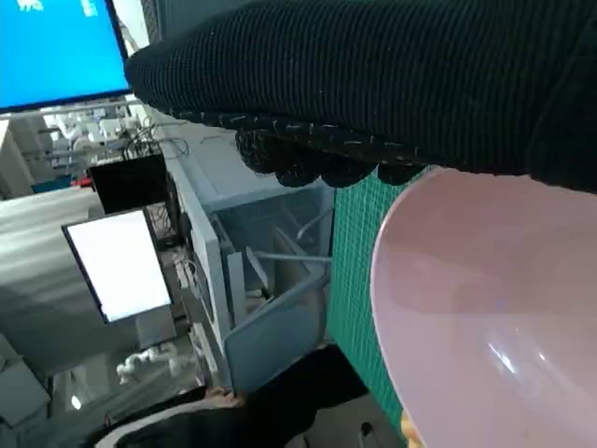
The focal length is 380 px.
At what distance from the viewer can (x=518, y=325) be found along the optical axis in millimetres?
182

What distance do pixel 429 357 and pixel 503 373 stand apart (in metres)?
0.04

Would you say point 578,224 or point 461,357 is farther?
point 461,357

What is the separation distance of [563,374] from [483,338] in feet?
0.11

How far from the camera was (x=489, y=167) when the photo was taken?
2.18 inches

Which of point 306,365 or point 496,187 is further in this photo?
point 306,365

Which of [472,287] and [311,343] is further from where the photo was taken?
[311,343]

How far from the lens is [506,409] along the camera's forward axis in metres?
0.18

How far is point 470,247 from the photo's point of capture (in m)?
0.17

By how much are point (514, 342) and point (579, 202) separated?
83 millimetres

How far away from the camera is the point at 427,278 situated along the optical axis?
0.602 feet

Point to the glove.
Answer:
[373, 74]

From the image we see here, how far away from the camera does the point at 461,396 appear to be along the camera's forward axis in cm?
19.2

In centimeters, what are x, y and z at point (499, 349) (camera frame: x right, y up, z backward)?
(10.3, -6.4, -18.9)

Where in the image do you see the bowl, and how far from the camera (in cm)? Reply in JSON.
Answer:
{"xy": [495, 308], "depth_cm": 18.3}

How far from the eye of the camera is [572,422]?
0.537ft

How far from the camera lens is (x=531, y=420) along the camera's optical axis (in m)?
0.18

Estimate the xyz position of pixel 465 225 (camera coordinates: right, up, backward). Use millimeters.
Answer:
(73, -1, -164)

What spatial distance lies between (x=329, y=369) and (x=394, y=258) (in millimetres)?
1268
